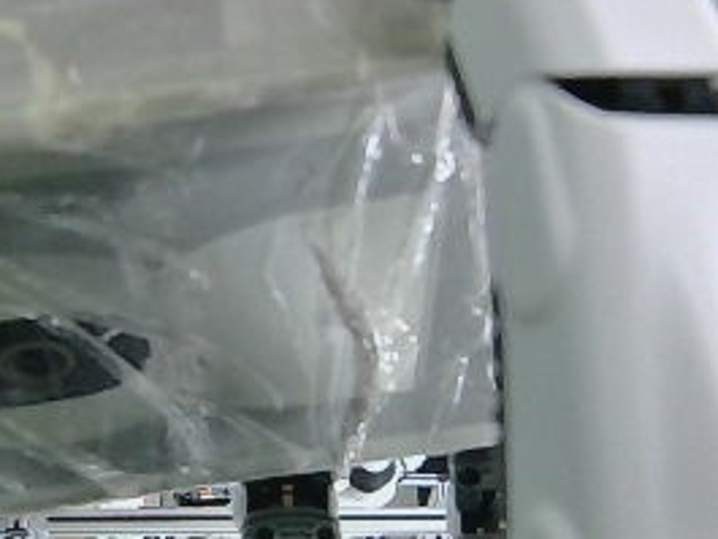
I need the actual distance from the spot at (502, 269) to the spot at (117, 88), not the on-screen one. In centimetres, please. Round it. About 5 centimetres.
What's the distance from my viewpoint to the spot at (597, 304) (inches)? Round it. About 3 inches.
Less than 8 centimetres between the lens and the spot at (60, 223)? No.
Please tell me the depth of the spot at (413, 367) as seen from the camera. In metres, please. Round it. About 0.16 metres.
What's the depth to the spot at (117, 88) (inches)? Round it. About 5 inches.
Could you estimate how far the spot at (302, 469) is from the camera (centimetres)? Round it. About 18 centimetres.
